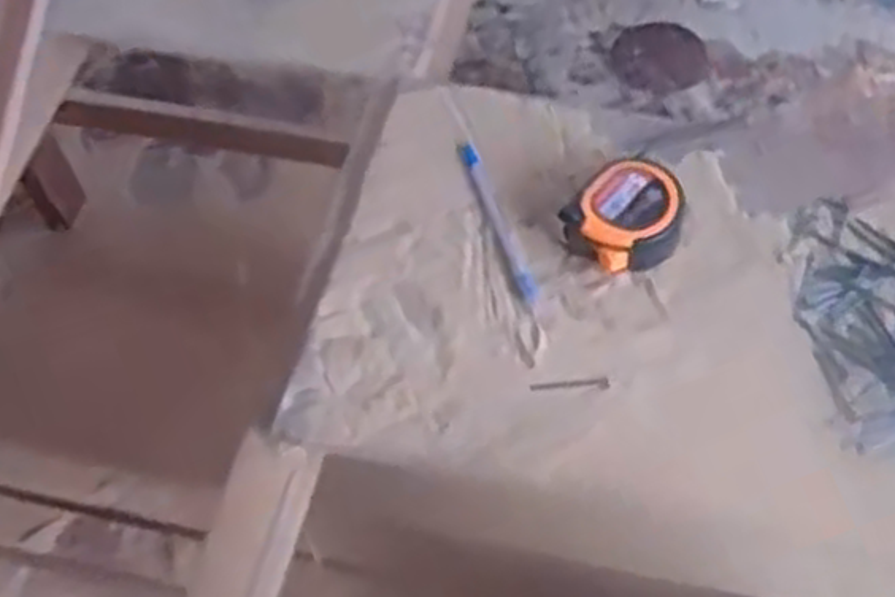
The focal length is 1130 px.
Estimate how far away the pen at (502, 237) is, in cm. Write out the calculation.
Opposite edges: (459, 143), (533, 311)
Actual size across the line of sight ≈ 12.6 cm
Size in the image = √((533 − 459)² + (311 − 143)²) = 184 px
Distance = focal length × actual size / size in the image = 1130 × 12.6 / 184 = 77.4 cm
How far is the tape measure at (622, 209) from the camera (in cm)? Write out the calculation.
Opposite edges: (558, 219), (684, 219)
Actual size across the line of sight ≈ 8.4 cm
Size in the image = 684 − 558 = 126 px
Distance = focal length × actual size / size in the image = 1130 × 8.4 / 126 = 75.3 cm
